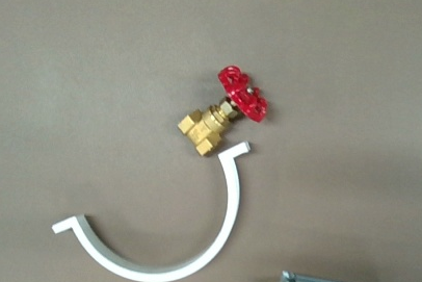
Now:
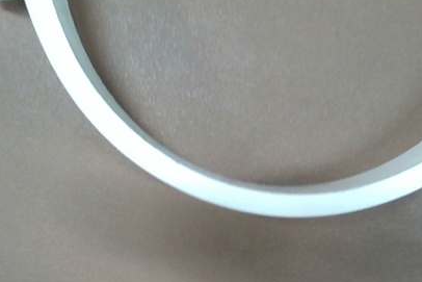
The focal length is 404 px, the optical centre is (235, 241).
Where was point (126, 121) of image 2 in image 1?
[113, 261]
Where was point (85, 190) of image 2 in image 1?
[107, 281]
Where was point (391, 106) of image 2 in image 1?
[200, 231]
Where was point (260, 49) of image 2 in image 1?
[151, 223]
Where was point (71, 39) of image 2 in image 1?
[91, 241]
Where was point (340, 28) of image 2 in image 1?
[175, 211]
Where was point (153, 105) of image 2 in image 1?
[122, 249]
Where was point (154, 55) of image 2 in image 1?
[118, 233]
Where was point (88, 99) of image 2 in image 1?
[100, 259]
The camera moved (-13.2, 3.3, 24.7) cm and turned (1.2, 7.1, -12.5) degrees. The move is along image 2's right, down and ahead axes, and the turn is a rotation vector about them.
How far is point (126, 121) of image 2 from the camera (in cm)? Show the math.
Match in image 1: (113, 261)
Lens distortion: small
Corrected for the turn = (113, 261) rotated by (-1.2, -7.1, 12.5) degrees = (54, 237)
Shift in y = 237 - 121 = 116 px
Pixels from centre = 237 - 241 = -4 px
Depth = (focal length × move down - pixels from centre × move ahead) / shift = (404 × 3.3 - (-4) × 24.7) / 116 = (1333.2 - (-98.8)) / 116 = 1432 / 116 = 12.3 cm
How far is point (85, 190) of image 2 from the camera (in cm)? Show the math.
Match in image 1: (107, 281)
Lens distortion: small
Corrected for the turn = (107, 281) rotated by (-1.2, -7.1, 12.5) degrees = (42, 256)
Shift in y = 256 - 190 = 66 px
Pixels from centre = 256 - 241 = 15 px
Depth = (focal length × move down - pixels from centre × move ahead) / shift = (404 × 3.3 - 15 × 24.7) / 66 = (1333.2 - 370.5) / 66 = 962.7 / 66 = 14.6 cm
